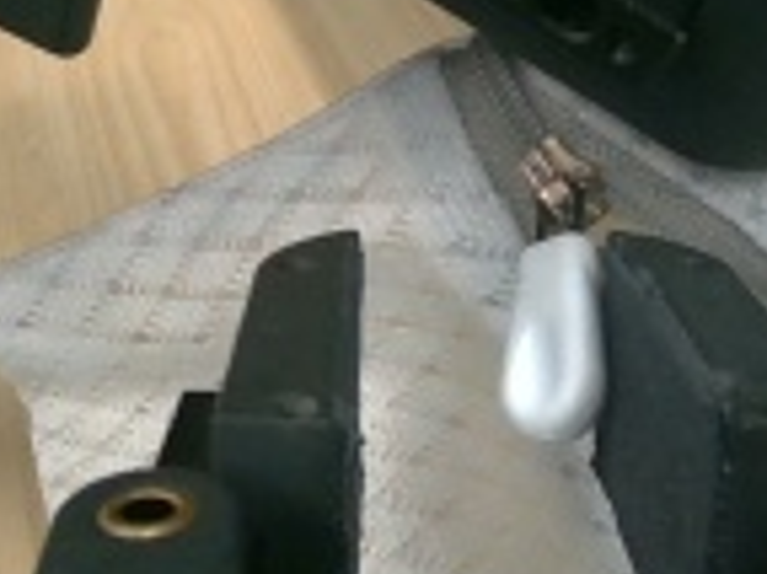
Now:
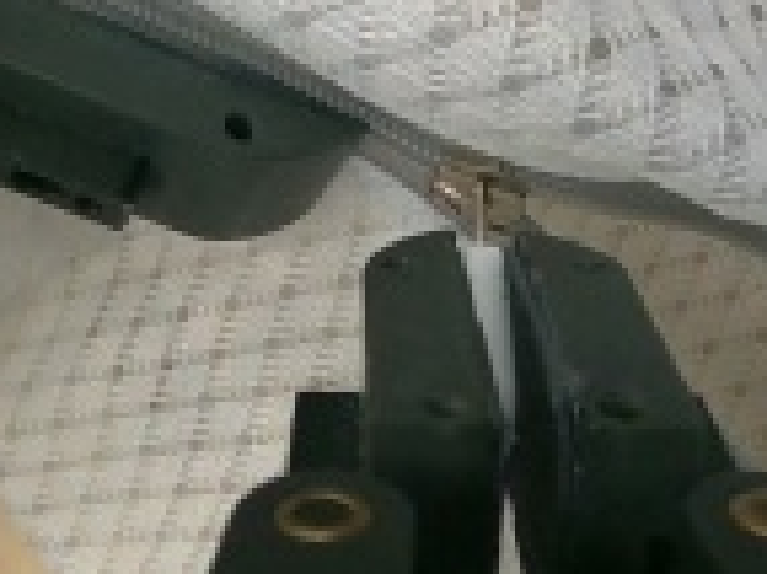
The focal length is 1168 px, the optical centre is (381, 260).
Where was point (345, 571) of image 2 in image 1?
on the gripper
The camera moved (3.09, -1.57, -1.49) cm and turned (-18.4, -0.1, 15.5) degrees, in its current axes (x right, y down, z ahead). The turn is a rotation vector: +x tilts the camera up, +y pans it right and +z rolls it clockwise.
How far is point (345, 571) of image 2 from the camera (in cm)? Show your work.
Match in image 1: it moves with the camera, so can't triangulate
Estimated depth ~ 6.6 cm
